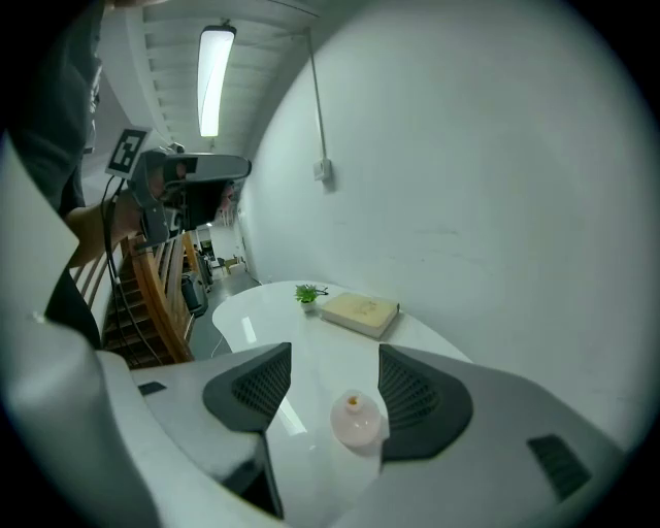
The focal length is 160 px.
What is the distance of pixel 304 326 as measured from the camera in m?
0.489

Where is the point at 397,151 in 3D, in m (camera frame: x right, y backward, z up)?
(0.205, -0.398, 0.358)

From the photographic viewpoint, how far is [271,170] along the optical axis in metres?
1.238

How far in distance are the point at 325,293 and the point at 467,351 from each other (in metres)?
0.602

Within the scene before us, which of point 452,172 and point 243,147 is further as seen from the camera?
point 243,147

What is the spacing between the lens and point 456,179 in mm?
300

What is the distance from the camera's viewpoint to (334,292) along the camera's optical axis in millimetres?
731

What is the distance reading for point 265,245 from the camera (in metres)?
1.932

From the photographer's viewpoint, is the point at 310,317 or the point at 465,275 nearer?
the point at 465,275

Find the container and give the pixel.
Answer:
[357, 420]

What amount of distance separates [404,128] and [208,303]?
11.870ft

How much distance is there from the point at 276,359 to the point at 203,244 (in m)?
5.487

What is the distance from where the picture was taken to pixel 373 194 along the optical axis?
0.518 meters

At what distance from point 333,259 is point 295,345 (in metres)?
0.495

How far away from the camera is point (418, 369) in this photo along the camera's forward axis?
6.5 cm

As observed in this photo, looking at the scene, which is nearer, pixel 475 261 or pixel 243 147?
pixel 475 261

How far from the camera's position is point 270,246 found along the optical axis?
175.0 centimetres

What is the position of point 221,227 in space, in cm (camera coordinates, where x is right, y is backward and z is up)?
(-349.5, -425.4, 122.7)
